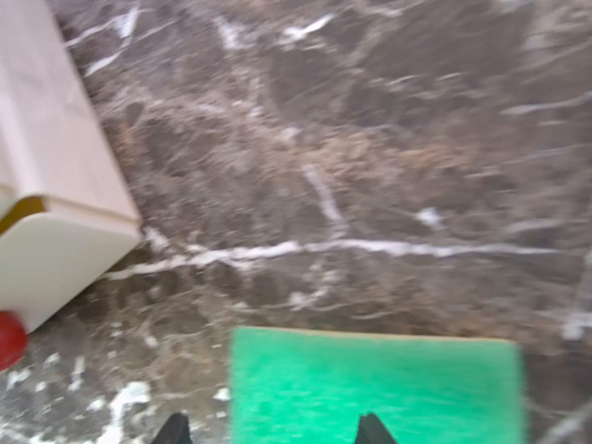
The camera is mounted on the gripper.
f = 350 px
**Question:** Using clock directions with 12 straight ahead, is the green sponge nearer 9 o'clock or 3 o'clock for someone behind the camera facing the same way?
**Answer:** 3 o'clock.

**Question:** Which side should I shove the green sponge from, left or right, so it slides out of the frame across the more distant side edge?
**Answer:** Right.

